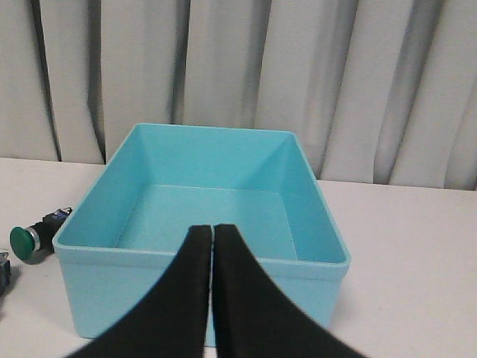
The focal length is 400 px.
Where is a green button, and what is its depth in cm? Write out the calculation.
Location: (21, 240)
Edge pixels: (14, 227), (29, 256)
Size in the image = sqrt((29 - 14)^2 + (256 - 227)^2) = 33 px
Actual size: about 3.6 cm
Distance from the camera = focal length * actual size / size in the image = 400 * 3.6 / 33 = 43.6 cm
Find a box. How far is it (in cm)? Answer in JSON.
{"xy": [174, 177], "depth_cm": 62.2}
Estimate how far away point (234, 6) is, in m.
0.570
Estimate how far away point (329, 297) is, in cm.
32.7
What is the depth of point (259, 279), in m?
0.083
